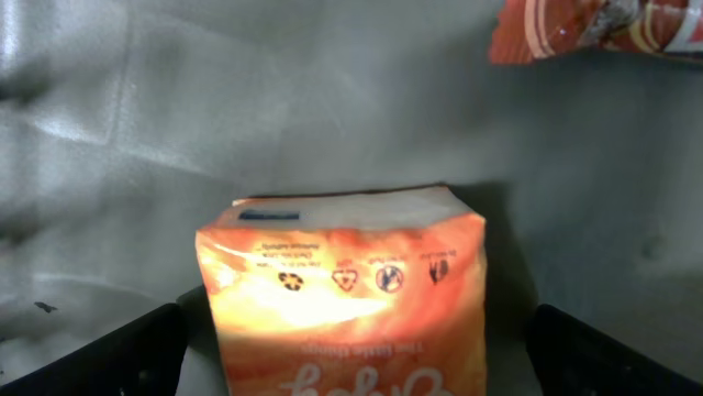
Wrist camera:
Would the orange packet seen at x=343, y=303 be more than 0.1 m from the camera in this shot? (yes/no)

No.

Along the viewing direction, how far away is point x=483, y=127? Answer in a sentence.

In this image, the depth of point x=483, y=127 is roughly 0.082 m.

Taking depth into account, what's the distance between point x=633, y=77 and the orange packet seen at x=343, y=303? Answer in a sentence.

A string stretched from point x=633, y=77 to the orange packet seen at x=343, y=303 would measure 0.082 m.

how far away is point x=69, y=28 from the camera in this shot
Answer in a sentence.

The depth of point x=69, y=28 is 0.076 m.

How far off is point x=183, y=374 from whoever took this picture? Answer in a sentence.

Seen from the camera, point x=183, y=374 lies at a depth of 0.098 m.

Depth to point x=285, y=193, please. Answer in a sentence.

From the lens, point x=285, y=193 is about 0.086 m away.

